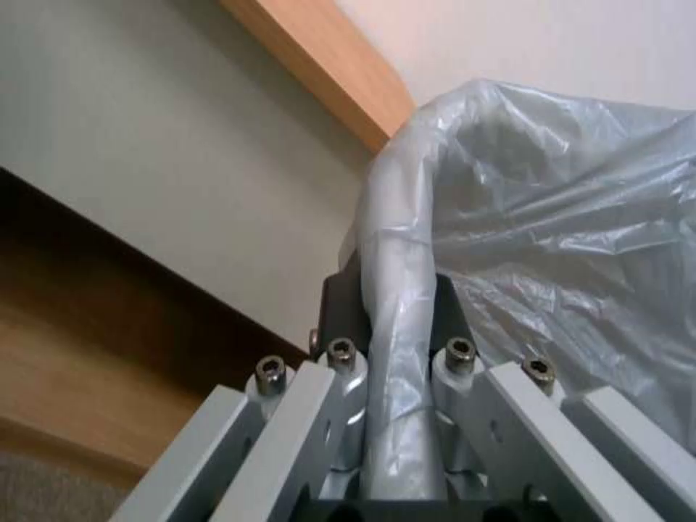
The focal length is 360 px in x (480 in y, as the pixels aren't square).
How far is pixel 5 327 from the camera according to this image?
361 millimetres

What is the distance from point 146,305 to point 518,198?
0.48 meters

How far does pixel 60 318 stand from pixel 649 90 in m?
0.89

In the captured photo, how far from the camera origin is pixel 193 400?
1.486 feet

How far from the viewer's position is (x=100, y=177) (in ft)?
0.70

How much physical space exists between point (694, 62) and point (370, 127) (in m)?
0.68

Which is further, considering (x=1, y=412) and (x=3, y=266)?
(x=3, y=266)

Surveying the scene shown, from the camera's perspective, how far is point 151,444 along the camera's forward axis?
0.40 meters

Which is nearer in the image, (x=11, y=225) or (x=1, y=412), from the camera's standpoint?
(x=1, y=412)

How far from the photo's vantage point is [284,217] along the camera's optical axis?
240 millimetres

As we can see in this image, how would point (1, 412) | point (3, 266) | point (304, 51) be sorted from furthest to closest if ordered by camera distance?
point (3, 266)
point (1, 412)
point (304, 51)

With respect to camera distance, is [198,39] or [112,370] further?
[112,370]

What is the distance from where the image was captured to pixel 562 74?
55.3cm

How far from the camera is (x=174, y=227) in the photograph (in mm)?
235

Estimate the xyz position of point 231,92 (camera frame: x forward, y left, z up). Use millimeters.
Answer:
(198, 65, 70)

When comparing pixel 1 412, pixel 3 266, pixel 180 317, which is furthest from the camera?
pixel 180 317

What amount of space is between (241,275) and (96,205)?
96 mm

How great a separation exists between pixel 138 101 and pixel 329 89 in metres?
0.11

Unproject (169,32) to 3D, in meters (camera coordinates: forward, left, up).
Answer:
(0.182, 0.093, 0.088)

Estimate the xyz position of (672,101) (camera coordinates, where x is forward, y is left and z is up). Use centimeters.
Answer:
(59.0, -55.2, 19.9)

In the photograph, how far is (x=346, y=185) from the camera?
23.3 centimetres

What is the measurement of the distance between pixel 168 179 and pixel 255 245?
0.06 m

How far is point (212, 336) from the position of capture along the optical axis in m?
0.52
